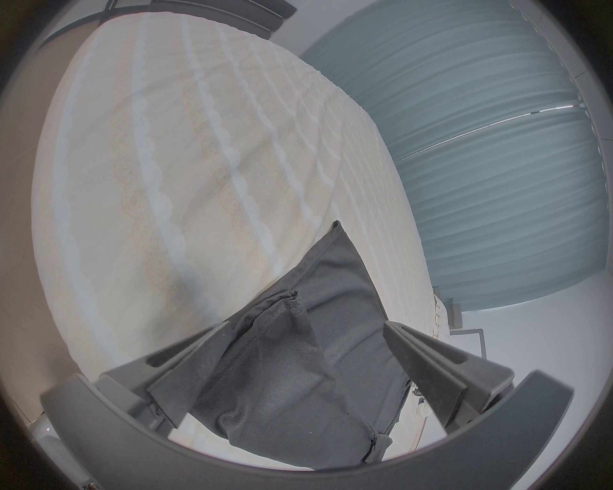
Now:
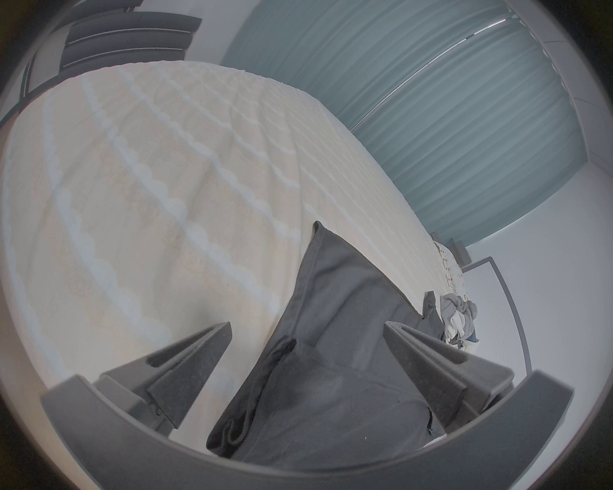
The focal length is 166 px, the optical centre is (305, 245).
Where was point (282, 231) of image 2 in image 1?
[307, 214]
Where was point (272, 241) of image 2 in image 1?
[296, 218]
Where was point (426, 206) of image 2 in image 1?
[438, 259]
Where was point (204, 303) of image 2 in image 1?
[223, 237]
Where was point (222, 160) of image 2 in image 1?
[279, 137]
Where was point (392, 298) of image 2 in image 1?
[377, 319]
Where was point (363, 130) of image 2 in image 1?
[405, 167]
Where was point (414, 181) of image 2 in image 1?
[436, 231]
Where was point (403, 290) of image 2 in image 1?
[389, 319]
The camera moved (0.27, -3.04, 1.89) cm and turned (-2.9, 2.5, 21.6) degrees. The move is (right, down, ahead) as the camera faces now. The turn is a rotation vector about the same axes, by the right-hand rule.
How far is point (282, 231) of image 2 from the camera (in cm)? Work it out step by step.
Same point in image 1: (307, 214)
Lens distortion: small
Corrected for the turn = (307, 214) rotated by (2.9, -2.5, -21.6) degrees = (287, 208)
Disparity in y = 208 - 231 = -23 px
Pixels from centre = 208 - 245 = -37 px
Depth = (focal length * move down - pixels from centre * move ahead) / disparity = (166 * (-3.04) - (-37) * 1.89) / (-23) = (-504.64 - (-69.93)) / (-23) = -434.71 / (-23) = 18.9 cm
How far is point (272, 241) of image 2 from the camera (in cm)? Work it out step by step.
Same point in image 1: (296, 218)
Lens distortion: small
Corrected for the turn = (296, 218) rotated by (2.9, -2.5, -21.6) degrees = (278, 216)
Disparity in y = 216 - 241 = -25 px
Pixels from centre = 216 - 245 = -29 px
Depth = (focal length * move down - pixels from centre * move ahead) / disparity = (166 * (-3.04) - (-29) * 1.89) / (-25) = (-504.64 - (-54.81)) / (-25) = -449.83 / (-25) = 18.0 cm
